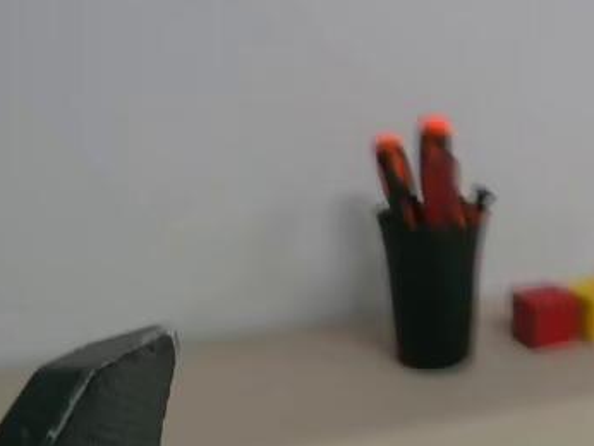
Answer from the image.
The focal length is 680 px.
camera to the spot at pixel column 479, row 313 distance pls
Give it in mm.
About 604 mm from the camera.
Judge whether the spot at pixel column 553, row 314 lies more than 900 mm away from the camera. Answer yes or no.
No
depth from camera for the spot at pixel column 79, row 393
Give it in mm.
About 70 mm.
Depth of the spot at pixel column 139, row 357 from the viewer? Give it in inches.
Maybe 3.4 in.
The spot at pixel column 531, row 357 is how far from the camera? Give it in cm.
Approximately 51.4 cm.
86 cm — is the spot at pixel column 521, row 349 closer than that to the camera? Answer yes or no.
Yes
